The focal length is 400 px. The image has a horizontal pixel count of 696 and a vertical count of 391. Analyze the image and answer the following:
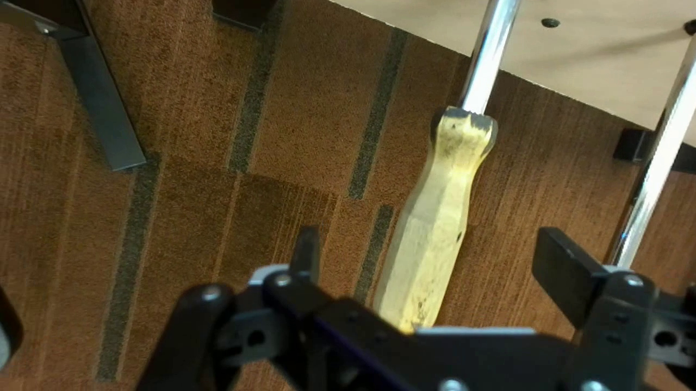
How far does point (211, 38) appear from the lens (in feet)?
3.01

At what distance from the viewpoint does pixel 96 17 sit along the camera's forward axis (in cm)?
84.1

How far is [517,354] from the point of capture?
0.290ft

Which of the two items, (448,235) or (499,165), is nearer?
(448,235)

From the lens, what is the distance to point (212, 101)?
94.9 cm

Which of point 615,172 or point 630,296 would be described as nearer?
point 630,296

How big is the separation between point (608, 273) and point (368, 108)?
98.2cm

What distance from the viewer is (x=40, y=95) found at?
2.754 ft

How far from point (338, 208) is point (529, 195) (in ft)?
2.13

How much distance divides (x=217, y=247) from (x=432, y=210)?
91.9 cm

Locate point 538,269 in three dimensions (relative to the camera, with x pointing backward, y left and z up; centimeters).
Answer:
(-15.8, -7.4, -2.9)

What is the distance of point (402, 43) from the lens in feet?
3.46

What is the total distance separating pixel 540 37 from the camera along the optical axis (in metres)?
0.36

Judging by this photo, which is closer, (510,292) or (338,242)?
(338,242)

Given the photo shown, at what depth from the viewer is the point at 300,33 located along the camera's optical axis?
972mm

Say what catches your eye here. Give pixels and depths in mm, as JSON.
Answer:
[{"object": "silver rod", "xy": [492, 51], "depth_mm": 209}]

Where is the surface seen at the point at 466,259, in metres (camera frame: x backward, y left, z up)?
(-1.296, -0.374, -0.206)

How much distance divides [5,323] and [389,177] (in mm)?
980
